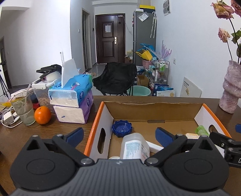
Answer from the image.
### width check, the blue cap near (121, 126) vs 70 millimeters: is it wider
no

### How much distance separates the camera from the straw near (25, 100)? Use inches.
11.6 inches

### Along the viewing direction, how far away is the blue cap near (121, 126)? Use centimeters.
29.8 centimeters

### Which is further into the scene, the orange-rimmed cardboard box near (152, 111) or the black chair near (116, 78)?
the black chair

